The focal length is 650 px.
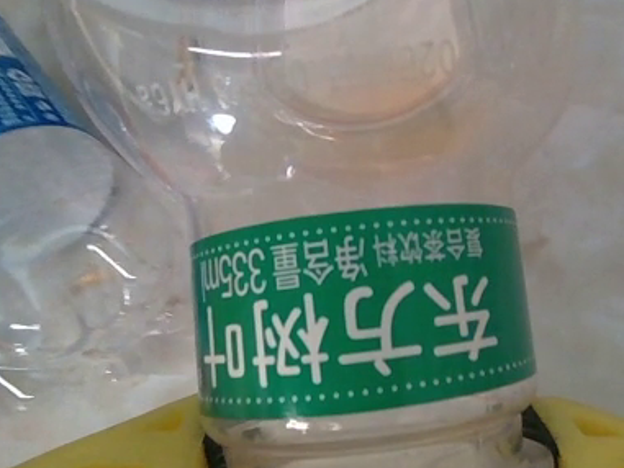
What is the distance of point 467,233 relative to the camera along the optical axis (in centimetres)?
7.4

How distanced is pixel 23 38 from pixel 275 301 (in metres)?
0.224

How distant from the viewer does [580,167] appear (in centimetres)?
18.7

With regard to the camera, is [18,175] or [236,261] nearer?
[236,261]

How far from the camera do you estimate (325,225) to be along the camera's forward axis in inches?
2.81

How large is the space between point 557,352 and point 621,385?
1.8 cm

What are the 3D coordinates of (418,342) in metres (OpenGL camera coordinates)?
(0.012, -0.012, -0.071)

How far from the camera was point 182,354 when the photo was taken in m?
0.210

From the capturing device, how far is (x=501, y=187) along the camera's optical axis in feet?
0.628

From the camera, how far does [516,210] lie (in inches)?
7.45

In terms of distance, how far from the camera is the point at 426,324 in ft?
0.236

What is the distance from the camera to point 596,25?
0.200 m

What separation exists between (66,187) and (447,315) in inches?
5.49

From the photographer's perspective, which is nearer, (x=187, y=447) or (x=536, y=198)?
(x=187, y=447)

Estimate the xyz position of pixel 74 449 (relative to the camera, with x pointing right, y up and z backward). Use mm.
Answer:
(-27, -24, -79)

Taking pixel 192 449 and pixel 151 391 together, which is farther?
pixel 151 391

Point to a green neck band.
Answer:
(362, 300)

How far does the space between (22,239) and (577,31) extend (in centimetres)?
17.9
